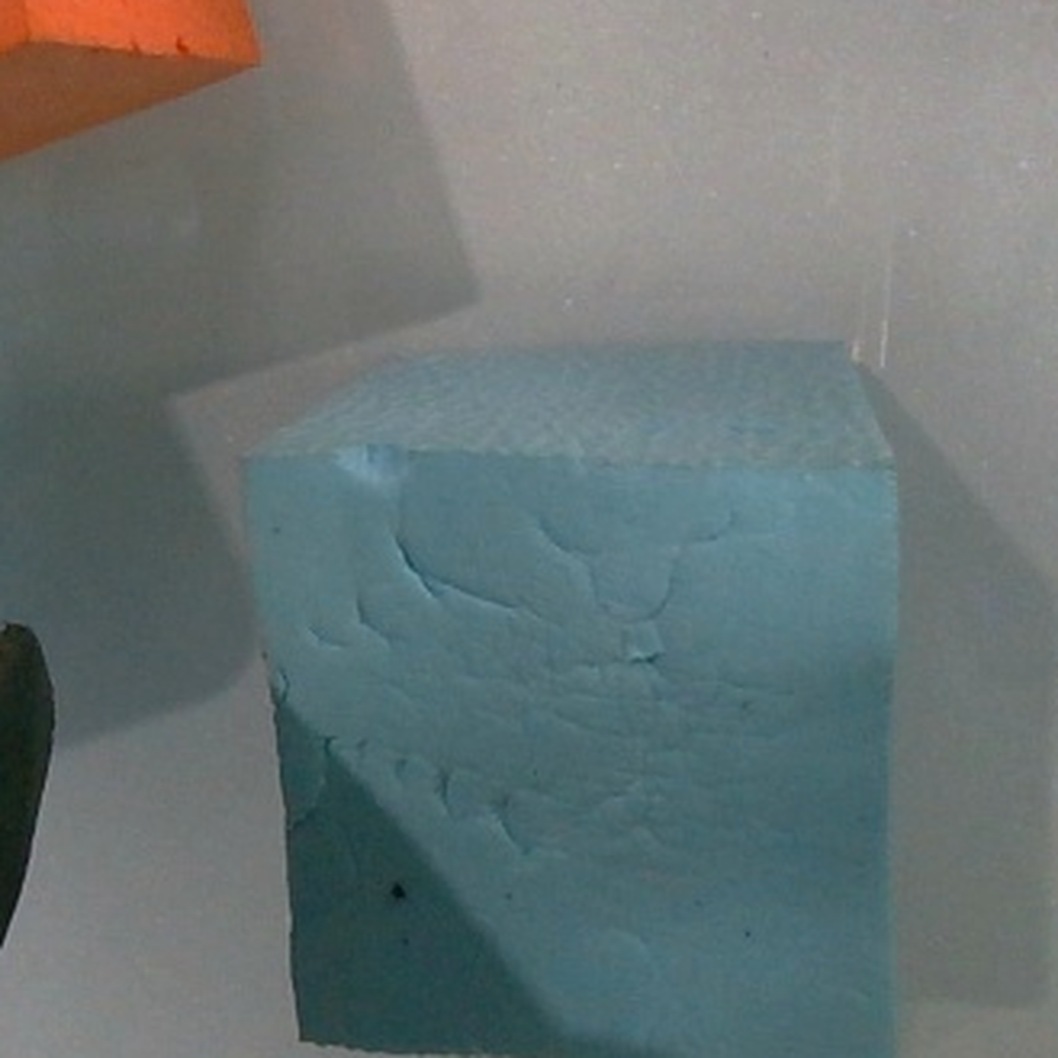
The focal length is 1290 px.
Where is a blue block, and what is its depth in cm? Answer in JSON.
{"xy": [580, 586], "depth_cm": 10.9}
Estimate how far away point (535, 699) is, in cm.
11.2
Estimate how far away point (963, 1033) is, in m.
0.17
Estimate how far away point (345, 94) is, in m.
0.17
